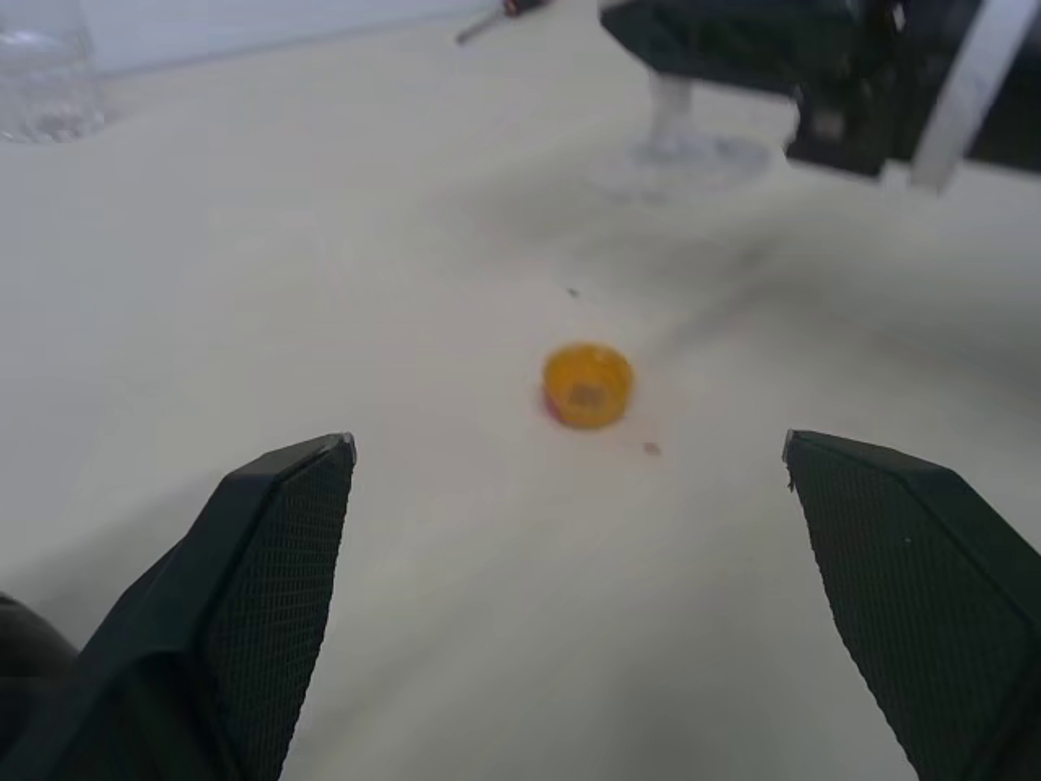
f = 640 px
> What's the minimum gripper opening that fits around the small yellow cap?
[1] 2.9 centimetres
[2] 4.8 centimetres
[1]
